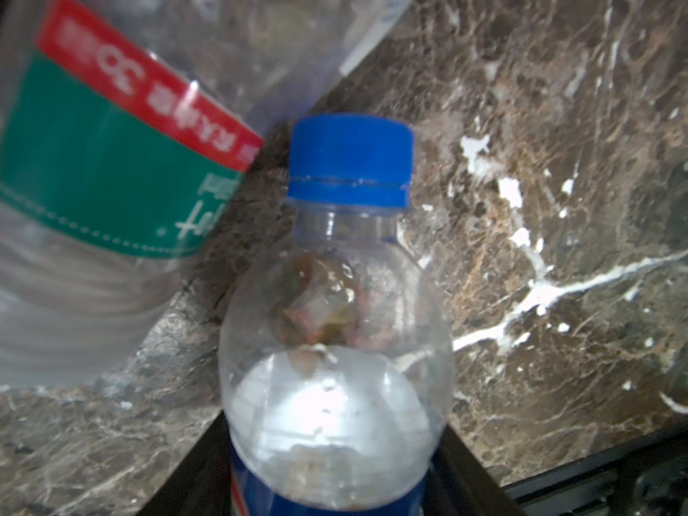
> Determine the additional camera distance of the point at <190, 382> over the green-labelled bottle at <99, 179>.
6.3 cm more distance.
> Length of the straight line joining the point at <190, 382> and the green-labelled bottle at <99, 179>?
approx 8.5 cm
> At what distance from the camera does the point at <376, 93> appear?
I'd estimate 9.3 cm.
> Need the farther of the point at <663, 227> and the point at <607, 42> from the camera.
Farther: the point at <663, 227>
> what depth is the point at <425, 433> at
Estimated at 6.8 cm.
> What's the spatial distance between the point at <376, 93> and the point at <185, 355>?
My estimate is 10.5 cm.
